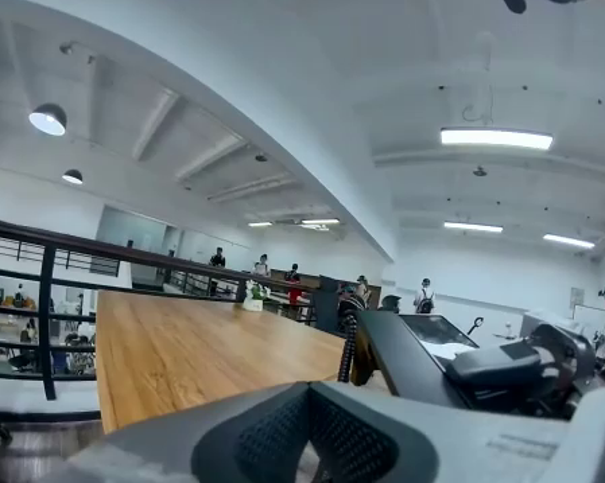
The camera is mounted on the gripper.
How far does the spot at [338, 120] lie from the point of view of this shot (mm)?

2633 millimeters.

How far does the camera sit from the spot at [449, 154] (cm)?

289 centimeters.

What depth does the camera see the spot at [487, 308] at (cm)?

372 centimeters.

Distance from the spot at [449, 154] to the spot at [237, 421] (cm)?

403 centimeters.

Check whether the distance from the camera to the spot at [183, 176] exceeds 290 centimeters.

Yes.

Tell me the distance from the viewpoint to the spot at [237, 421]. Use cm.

5 centimeters.

